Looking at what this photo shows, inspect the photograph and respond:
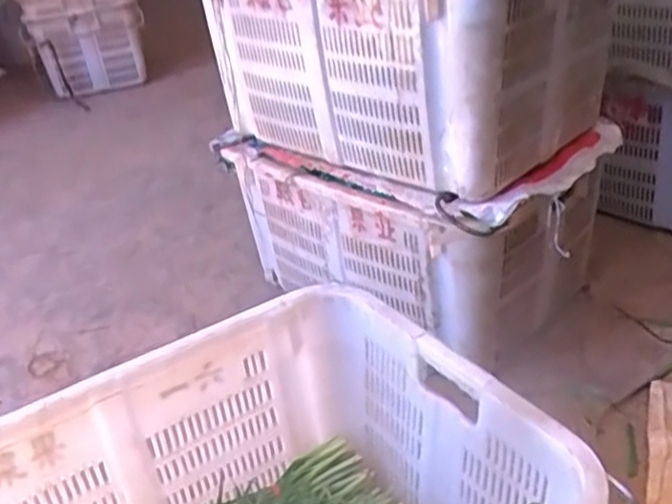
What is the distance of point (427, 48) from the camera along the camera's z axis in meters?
1.035

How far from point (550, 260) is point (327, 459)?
0.571m

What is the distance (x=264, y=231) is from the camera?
1.641 m

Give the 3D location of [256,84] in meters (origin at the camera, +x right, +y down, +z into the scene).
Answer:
(-0.161, -0.339, 1.437)

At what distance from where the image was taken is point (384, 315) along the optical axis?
948 millimetres

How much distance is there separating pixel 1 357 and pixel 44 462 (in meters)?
0.810

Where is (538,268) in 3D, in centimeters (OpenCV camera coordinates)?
(37.1, 3.1, 129.7)

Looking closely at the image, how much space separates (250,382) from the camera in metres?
0.981

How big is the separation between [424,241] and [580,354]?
0.419 meters

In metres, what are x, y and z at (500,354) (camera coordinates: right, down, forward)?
(0.320, 0.199, 1.380)

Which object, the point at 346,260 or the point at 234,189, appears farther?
the point at 234,189

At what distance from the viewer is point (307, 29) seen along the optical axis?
4.155ft

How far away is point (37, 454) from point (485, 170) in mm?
738

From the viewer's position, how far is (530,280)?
1.300 m

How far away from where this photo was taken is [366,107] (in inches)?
46.80

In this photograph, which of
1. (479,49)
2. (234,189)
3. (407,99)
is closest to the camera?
(479,49)

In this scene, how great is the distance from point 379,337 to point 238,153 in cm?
77.8

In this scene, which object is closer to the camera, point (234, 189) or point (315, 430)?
point (315, 430)

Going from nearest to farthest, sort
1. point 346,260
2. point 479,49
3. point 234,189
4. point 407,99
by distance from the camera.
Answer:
1. point 479,49
2. point 407,99
3. point 346,260
4. point 234,189

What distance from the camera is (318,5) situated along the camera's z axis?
117.8 centimetres

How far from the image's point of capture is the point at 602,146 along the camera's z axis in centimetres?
124.7

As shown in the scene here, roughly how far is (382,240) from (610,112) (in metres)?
0.659

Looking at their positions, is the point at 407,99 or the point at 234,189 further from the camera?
the point at 234,189
